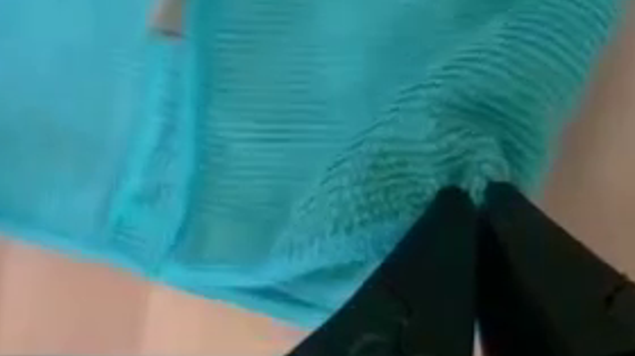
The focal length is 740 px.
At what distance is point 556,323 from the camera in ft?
0.218

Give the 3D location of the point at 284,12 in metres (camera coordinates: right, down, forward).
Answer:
(-0.007, -0.036, 0.160)

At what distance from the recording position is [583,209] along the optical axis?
0.451 ft

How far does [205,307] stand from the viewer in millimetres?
177

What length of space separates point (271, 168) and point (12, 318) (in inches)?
3.48

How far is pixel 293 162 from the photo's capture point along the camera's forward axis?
0.159m

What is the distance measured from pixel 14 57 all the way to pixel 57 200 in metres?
0.040

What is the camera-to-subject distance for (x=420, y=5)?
143 mm

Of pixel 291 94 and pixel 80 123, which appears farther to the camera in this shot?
pixel 80 123

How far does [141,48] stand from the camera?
183mm

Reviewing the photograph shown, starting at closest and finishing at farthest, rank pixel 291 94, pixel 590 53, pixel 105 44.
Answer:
pixel 590 53 → pixel 291 94 → pixel 105 44

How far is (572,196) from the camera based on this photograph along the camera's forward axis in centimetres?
13.8

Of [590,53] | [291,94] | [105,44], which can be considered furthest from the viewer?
[105,44]

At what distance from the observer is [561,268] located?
0.254 ft

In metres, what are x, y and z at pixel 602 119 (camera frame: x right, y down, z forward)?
(0.055, -0.011, 0.135)

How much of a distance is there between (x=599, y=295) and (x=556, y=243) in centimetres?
1.4

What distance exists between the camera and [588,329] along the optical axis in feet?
0.211

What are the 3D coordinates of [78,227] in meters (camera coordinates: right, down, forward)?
(-0.058, 0.012, 0.192)

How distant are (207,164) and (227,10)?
0.115 ft

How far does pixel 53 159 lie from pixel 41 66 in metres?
0.024

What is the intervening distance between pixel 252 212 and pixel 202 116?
2.5 cm

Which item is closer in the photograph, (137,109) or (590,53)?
(590,53)
